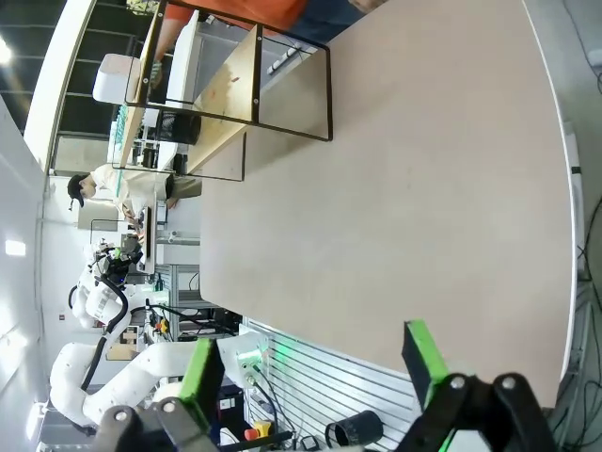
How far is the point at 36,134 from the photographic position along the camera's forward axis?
14.364 feet

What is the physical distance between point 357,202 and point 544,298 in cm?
32.6

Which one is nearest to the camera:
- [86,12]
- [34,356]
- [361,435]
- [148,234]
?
[361,435]

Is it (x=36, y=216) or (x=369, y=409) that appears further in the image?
(x=36, y=216)

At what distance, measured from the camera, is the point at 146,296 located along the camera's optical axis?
2.79 meters

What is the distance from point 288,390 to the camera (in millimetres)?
958

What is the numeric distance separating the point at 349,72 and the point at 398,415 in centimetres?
67.7

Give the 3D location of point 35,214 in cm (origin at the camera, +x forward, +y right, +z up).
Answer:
(443.1, -448.7, 30.0)

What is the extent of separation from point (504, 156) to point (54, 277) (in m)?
6.71

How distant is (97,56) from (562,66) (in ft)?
21.62

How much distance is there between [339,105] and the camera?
589 millimetres

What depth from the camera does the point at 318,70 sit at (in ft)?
2.13

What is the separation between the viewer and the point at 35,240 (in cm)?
447.7

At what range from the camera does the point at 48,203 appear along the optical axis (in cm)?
482.2

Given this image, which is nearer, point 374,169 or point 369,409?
point 374,169

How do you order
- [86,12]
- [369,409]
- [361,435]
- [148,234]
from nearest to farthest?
[361,435] → [369,409] → [148,234] → [86,12]

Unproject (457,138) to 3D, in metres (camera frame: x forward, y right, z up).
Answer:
(0.385, 0.197, 0.117)

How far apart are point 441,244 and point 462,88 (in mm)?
204

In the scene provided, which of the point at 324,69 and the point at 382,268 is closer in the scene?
the point at 382,268

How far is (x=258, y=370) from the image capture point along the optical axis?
3.442 feet

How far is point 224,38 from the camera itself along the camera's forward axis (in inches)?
90.17

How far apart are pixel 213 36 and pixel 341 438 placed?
8.668ft

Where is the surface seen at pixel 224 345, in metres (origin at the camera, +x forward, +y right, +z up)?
(1.087, -0.263, -0.384)
